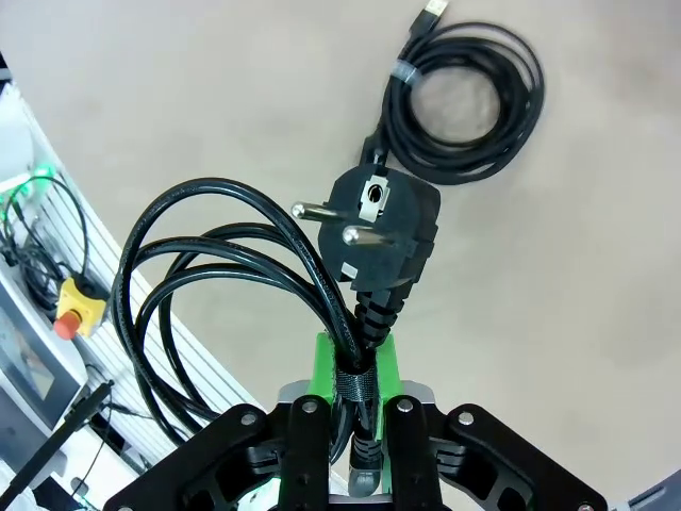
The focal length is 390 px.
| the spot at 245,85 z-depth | 0.27 metres |
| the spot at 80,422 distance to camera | 0.49 metres |
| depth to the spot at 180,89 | 0.28 metres |
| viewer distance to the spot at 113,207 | 0.33 metres |
